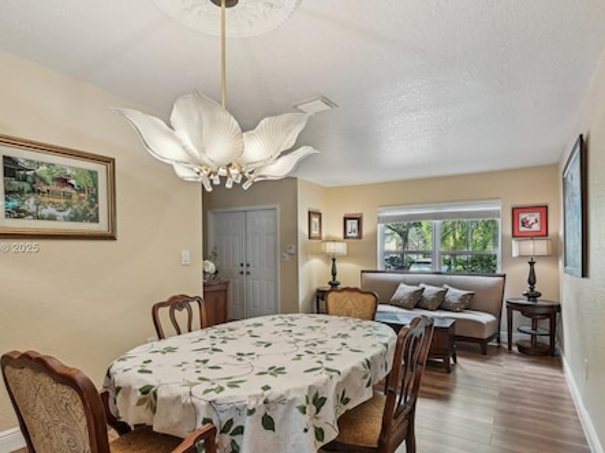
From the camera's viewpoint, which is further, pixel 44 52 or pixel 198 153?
pixel 44 52

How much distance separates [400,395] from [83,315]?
6.97 feet

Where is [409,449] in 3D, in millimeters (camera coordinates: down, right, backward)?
(1080, 513, -1679)

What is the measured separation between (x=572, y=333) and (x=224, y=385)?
3.10 meters

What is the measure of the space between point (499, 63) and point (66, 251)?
2976 mm

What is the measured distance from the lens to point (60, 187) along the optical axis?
93.6 inches

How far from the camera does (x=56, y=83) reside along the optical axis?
240 cm

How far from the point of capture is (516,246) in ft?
14.6

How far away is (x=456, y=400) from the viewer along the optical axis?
286 centimetres

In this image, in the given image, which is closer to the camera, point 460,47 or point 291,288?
point 460,47

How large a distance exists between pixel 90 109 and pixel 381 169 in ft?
11.5

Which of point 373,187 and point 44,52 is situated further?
point 373,187

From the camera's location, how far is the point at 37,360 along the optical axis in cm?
90

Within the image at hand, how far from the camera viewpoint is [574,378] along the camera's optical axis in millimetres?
2840

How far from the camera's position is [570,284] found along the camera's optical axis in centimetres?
319

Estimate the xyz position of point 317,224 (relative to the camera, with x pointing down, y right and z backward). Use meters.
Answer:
(-0.02, 0.24, -5.99)

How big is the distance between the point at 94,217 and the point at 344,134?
7.37ft

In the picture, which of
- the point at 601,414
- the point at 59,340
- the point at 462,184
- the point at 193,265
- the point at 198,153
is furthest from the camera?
the point at 462,184

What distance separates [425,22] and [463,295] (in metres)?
3.69

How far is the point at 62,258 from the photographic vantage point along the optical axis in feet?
7.70

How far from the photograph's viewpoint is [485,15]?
5.92 ft

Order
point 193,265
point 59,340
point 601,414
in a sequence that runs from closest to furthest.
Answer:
point 601,414 < point 59,340 < point 193,265

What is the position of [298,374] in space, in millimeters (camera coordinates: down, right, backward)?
(582, -17, -1376)
